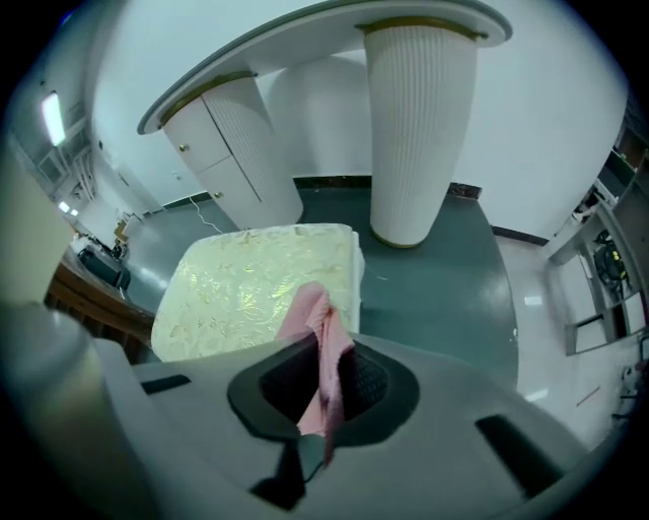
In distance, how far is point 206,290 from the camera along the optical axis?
7.58 inches

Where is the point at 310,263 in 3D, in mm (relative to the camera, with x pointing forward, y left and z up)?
(183, 19, -11)

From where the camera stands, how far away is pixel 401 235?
1.902ft

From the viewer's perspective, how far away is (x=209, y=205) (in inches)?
51.25

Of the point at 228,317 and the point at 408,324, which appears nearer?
the point at 228,317

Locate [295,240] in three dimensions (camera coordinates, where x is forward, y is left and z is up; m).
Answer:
(0.206, 0.042, 0.019)

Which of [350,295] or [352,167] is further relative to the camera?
[352,167]

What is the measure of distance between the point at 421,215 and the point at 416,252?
0.647 feet

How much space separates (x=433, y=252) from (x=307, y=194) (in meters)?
0.842

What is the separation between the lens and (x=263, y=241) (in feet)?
0.714

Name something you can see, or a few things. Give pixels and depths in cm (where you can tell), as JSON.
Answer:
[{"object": "seat", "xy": [255, 289], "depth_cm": 17.6}, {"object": "cabinet", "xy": [238, 143], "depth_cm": 41.3}, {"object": "cloth", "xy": [322, 340]}]

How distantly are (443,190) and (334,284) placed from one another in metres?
0.496

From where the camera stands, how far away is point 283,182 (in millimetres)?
656

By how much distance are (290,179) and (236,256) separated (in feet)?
2.092

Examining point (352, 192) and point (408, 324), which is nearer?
point (408, 324)

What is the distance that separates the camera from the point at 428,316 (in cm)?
47.4

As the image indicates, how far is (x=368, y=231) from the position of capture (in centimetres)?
73.7

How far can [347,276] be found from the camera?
6.94 inches
